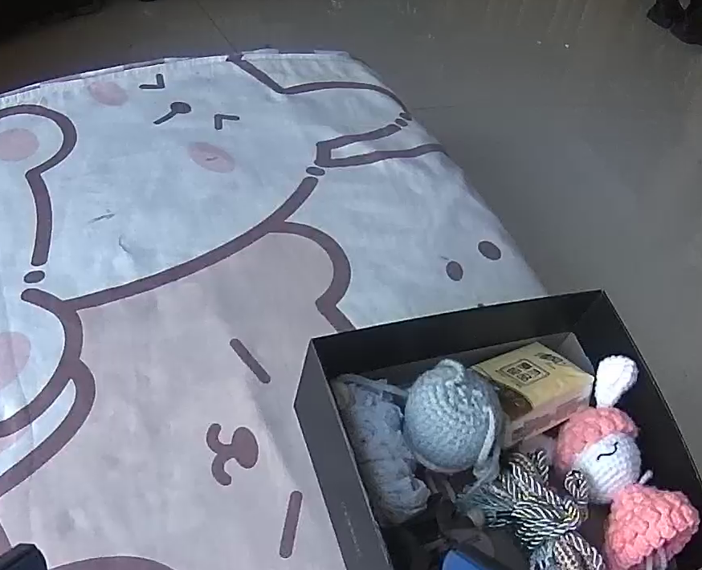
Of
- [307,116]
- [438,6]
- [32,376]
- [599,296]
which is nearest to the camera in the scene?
[32,376]

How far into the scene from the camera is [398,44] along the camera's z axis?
3.425 feet

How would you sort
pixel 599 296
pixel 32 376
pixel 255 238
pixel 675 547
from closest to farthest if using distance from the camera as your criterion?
pixel 675 547 < pixel 32 376 < pixel 599 296 < pixel 255 238

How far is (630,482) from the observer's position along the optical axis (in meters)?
0.305

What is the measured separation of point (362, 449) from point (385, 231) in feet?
0.678

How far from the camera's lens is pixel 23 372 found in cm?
32.1

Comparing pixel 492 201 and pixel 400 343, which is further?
pixel 492 201

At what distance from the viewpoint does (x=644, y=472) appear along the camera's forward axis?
324 millimetres

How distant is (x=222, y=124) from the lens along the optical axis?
0.506 m

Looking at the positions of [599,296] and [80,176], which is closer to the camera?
[599,296]

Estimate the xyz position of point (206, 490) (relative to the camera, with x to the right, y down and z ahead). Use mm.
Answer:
(-76, 109, 299)

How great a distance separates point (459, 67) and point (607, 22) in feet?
2.472

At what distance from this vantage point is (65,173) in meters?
0.441

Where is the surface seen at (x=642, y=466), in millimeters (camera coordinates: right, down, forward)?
(183, 100, 326)

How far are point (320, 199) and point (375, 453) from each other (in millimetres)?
233

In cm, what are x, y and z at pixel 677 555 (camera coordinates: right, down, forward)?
(19.8, 14.2, 28.6)

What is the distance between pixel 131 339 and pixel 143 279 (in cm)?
4.9

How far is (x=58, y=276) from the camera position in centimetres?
37.2

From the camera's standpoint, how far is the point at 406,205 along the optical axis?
0.474 metres

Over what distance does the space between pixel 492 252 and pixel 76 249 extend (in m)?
0.310

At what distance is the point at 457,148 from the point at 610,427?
1.963ft

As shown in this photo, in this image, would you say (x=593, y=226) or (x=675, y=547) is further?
(x=593, y=226)

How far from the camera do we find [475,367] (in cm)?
35.6
